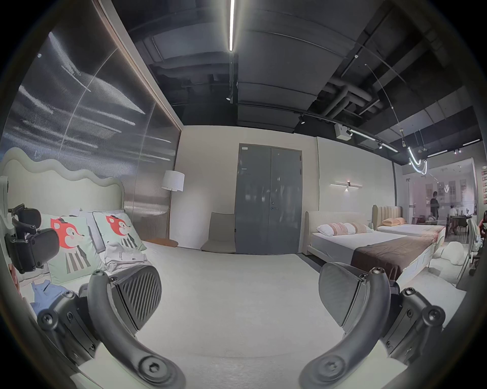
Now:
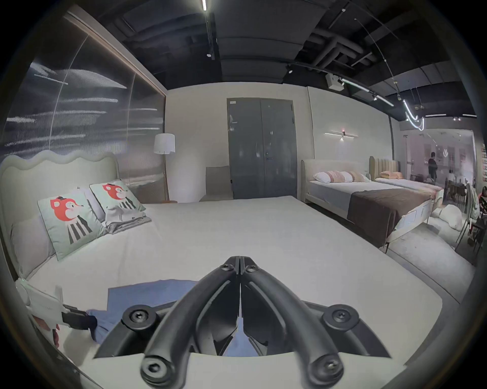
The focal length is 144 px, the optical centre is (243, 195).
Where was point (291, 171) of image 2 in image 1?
[295, 220]
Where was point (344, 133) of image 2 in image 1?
[349, 183]
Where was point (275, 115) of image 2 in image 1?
[283, 165]
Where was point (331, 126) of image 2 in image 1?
[336, 177]
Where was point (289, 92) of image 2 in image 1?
[299, 142]
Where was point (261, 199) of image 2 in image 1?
[265, 257]
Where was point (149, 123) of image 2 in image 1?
[161, 153]
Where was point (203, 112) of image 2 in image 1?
[215, 154]
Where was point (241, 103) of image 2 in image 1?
[253, 150]
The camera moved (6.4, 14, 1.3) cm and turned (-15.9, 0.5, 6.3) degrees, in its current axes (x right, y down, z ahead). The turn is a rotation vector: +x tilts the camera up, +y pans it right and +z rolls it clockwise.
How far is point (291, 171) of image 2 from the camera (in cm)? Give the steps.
Match in image 1: (295, 220)
Lens distortion: small
Corrected for the turn = (295, 220) rotated by (15.9, -0.5, -6.3) degrees = (294, 174)
Disparity in x = 294 − 291 = 3 px, too small to triangulate
Depth by eye ≈ 298.6 cm
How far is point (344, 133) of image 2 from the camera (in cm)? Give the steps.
Match in image 1: (349, 183)
Lens distortion: too large to triangulate
Depth by eye ≈ 282.6 cm
